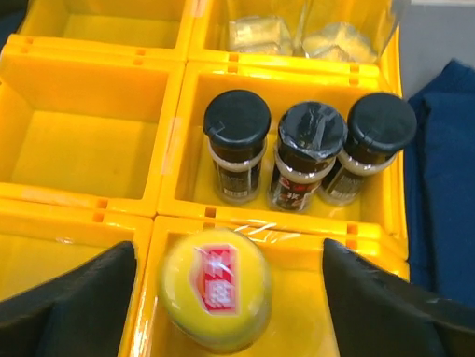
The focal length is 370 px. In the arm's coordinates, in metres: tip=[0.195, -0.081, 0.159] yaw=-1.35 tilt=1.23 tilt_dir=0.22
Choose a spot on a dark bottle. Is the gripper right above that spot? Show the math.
Dark bottle: at (312, 129)
Spot straight below the gripper: (225, 292)
Gap right in the picture ~ 0.049 m
Gap up in the picture ~ 0.080 m
Picture right, in the arm's axes = (cos(yaw), sin(yaw)) = (cos(-1.35), sin(-1.35)) = (0.219, -0.976)
Picture up, in the arm's axes = (-sin(yaw), cos(yaw)) = (0.976, 0.219)
Move = gap right * picture right + gap up * picture up = 0.049 * (0.219, -0.976) + 0.080 * (0.976, 0.219) = (0.089, -0.030) m
Target = tip + move = (0.195, -0.081) + (0.089, -0.030) = (0.284, -0.111) m
Distance to move = sqrt(0.089**2 + (-0.030)**2) = 0.094 m
Lined up (within 0.02 m)? 0.094 >= 0.02, so no
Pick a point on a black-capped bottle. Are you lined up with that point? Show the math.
Black-capped bottle: at (237, 117)
Spot straight below the gripper: (225, 292)
Gap right in the picture ~ 0.006 m
Gap up in the picture ~ 0.089 m
Picture right, in the arm's axes = (cos(yaw), sin(yaw)) = (cos(-1.35), sin(-1.35)) = (0.219, -0.976)
Picture up, in the arm's axes = (-sin(yaw), cos(yaw)) = (0.976, 0.219)
Move = gap right * picture right + gap up * picture up = 0.006 * (0.219, -0.976) + 0.089 * (0.976, 0.219) = (0.088, 0.014) m
Target = tip + move = (0.195, -0.081) + (0.088, 0.014) = (0.283, -0.067) m
Distance to move = sqrt(0.088**2 + 0.014**2) = 0.089 m
Lined up (within 0.02 m)? 0.089 >= 0.02, so no
